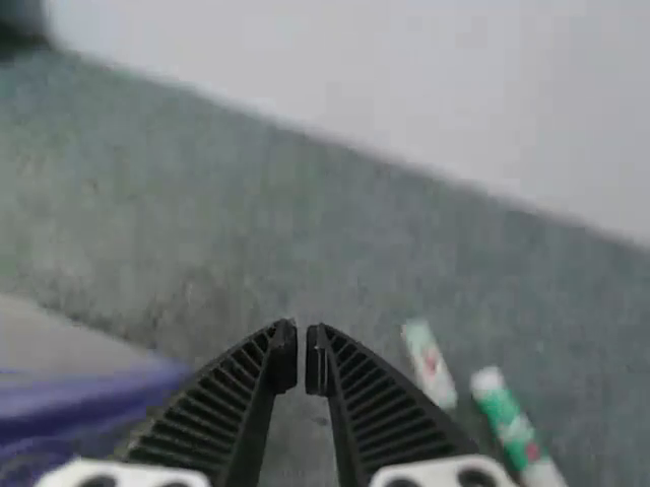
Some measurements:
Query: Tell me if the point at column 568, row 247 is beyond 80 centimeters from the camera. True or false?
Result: false
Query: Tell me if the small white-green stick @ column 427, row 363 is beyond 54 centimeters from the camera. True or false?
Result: false
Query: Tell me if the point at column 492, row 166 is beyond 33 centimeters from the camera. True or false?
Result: true
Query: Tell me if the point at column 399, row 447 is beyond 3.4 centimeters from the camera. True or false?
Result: true
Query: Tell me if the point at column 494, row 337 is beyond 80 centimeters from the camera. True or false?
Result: false
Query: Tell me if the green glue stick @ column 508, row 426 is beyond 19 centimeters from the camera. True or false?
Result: true
